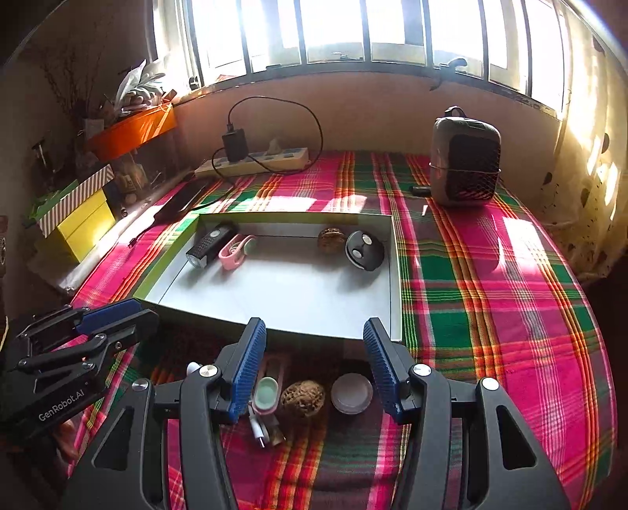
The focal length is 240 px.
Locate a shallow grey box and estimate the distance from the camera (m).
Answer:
(283,290), 0.226 m

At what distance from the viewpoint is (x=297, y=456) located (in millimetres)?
121

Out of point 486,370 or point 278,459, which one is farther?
point 486,370

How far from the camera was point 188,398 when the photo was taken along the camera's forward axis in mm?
60

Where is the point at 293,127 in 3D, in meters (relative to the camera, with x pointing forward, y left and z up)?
(0.506, 0.045, 0.321)

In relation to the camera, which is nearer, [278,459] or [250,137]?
[278,459]

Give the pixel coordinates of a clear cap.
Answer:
(351,393)

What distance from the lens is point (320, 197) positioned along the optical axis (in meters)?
0.36

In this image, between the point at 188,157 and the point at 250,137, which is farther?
the point at 188,157

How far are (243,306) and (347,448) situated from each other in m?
0.15

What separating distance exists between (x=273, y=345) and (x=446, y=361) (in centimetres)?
13.5

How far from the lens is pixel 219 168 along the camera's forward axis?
466 millimetres

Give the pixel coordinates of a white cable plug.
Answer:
(259, 430)

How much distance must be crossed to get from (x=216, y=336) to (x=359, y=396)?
0.415 ft

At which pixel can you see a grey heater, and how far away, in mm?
[465, 165], 258 mm

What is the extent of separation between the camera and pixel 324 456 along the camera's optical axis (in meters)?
0.12

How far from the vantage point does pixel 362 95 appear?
1.387 ft

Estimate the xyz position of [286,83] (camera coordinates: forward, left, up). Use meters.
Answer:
(0.434, 0.058, 0.406)

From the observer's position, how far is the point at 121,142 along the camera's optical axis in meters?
0.37

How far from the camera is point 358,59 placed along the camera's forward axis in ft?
1.27

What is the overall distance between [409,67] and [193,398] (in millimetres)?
592
